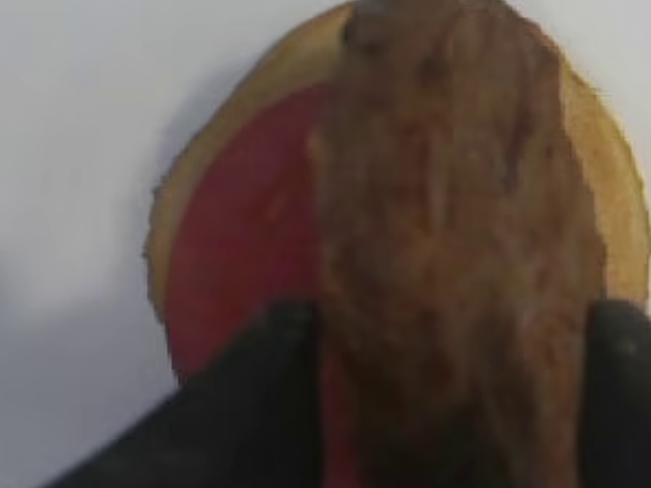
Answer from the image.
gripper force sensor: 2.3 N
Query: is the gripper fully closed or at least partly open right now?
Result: at least partly open
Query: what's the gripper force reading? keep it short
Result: 2.3 N
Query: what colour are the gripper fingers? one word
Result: black
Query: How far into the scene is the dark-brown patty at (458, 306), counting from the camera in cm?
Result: 11.0
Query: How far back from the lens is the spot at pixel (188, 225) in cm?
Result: 19.8
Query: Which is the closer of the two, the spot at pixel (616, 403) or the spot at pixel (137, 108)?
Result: spot at pixel (616, 403)
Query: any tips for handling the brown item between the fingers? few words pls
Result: grip gently, don't squash it
